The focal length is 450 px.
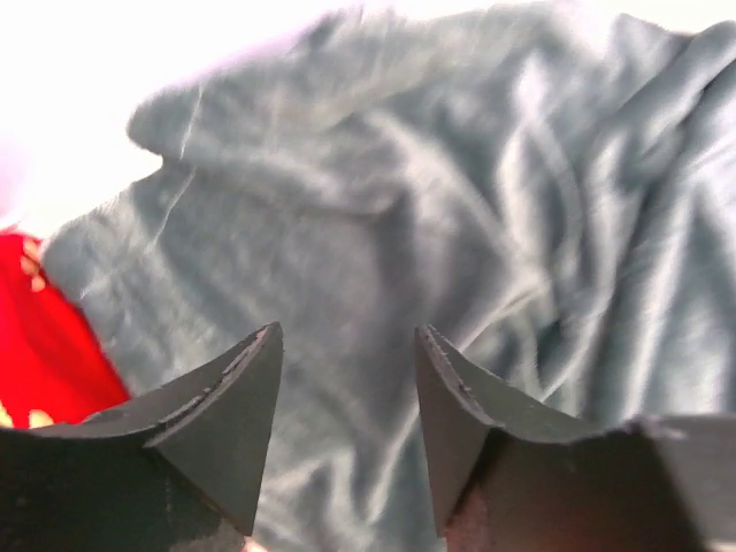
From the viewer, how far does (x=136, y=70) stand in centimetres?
27.5

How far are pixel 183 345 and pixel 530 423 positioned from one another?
26.4cm

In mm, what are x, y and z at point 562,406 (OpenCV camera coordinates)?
(125, 79, 284)

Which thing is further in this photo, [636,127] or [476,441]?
[636,127]

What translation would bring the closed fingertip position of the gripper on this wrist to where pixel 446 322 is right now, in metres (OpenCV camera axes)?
(0.057, 0.009, 0.142)

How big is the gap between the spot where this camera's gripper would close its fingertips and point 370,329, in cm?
15.1

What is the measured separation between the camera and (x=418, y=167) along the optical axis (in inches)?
11.84

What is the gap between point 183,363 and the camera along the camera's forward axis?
11.37 inches

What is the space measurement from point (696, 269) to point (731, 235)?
0.111 ft

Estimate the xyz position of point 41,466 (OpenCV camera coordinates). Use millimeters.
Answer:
(-32, 18, 44)

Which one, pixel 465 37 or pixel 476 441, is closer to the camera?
pixel 476 441

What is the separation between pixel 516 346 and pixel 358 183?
147mm

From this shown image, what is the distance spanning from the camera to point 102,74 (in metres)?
0.271

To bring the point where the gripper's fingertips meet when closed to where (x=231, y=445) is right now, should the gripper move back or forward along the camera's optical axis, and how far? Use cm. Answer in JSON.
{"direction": "back", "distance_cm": 5.7}

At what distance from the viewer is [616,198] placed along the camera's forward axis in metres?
0.301

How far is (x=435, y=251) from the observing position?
29.6 centimetres

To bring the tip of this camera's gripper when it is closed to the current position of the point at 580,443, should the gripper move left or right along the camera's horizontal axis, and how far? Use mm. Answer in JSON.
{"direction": "right", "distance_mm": 25}

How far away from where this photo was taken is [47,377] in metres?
0.242

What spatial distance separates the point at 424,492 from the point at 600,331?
0.153 m

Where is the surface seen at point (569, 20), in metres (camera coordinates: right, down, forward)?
(0.146, -0.186, 0.319)

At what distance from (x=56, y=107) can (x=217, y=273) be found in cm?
13.7

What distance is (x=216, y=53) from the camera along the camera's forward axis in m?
0.281

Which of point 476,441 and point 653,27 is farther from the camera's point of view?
point 653,27

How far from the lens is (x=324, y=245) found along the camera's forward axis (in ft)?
1.002

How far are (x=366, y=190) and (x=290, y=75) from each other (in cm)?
9.5
